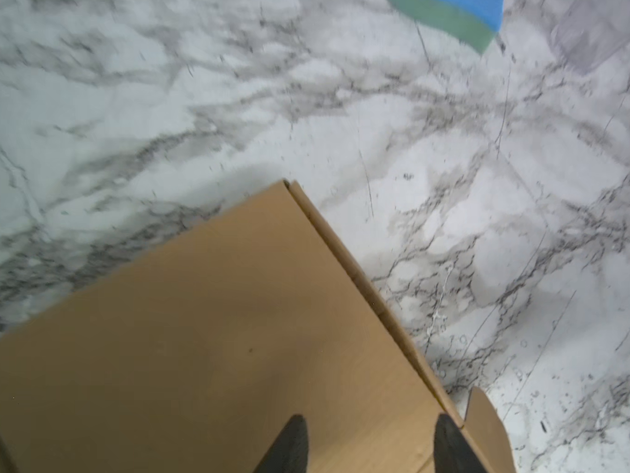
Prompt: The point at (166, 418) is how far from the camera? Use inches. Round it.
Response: About 5 inches from the camera.

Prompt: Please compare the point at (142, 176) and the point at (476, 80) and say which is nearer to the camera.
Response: Pretty sure it's the point at (142, 176).

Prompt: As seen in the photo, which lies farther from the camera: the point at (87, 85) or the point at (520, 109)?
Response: The point at (520, 109).

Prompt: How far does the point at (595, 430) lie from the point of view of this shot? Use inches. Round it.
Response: I'd estimate 8 inches.

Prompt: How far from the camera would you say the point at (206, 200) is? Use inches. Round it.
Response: That's 9 inches.

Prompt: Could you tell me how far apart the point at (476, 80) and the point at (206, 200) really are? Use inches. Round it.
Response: About 11 inches.

